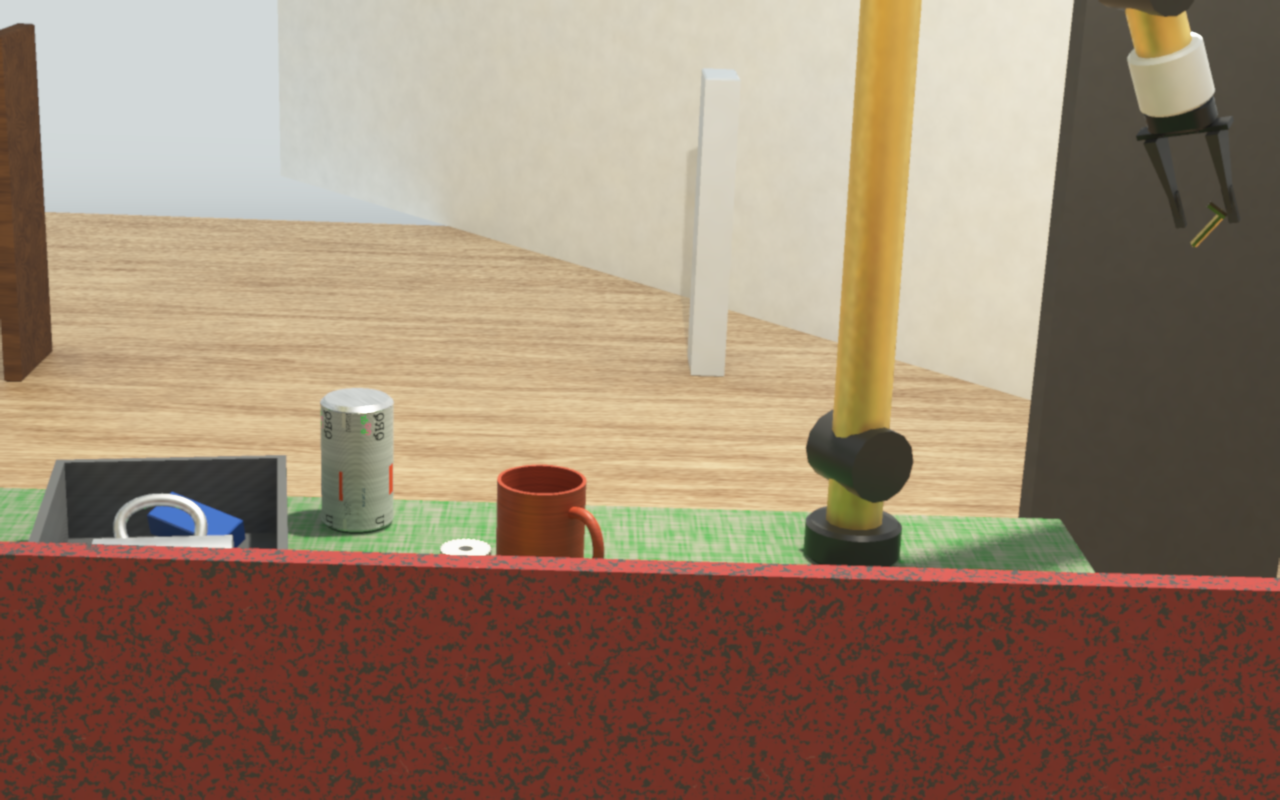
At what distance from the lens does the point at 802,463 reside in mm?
4017

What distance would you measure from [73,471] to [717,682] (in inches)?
30.25

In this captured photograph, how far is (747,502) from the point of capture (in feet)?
12.384

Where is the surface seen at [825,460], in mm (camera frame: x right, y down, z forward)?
(166, 54, 1676)

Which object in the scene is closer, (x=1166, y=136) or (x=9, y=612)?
(x=9, y=612)

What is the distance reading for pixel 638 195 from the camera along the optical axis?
5440 millimetres

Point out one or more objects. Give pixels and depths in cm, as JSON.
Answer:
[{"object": "mug", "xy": [544, 513], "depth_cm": 155.0}]

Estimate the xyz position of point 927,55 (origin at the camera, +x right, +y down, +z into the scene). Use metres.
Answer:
(0.702, -0.841, 4.580)

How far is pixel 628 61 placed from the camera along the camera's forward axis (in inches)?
211.51

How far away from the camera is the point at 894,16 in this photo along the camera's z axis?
5.067ft

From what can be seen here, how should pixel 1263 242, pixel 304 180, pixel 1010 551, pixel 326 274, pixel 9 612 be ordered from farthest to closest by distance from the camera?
pixel 304 180 > pixel 326 274 > pixel 1263 242 > pixel 1010 551 > pixel 9 612

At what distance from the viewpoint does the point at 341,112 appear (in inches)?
255.47

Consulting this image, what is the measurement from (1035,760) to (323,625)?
43.8cm

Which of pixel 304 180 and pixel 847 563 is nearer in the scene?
pixel 847 563

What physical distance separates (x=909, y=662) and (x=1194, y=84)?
0.826 meters

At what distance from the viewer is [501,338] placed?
191.68 inches

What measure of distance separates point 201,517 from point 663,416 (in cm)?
283.3

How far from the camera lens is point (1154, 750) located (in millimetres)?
1144
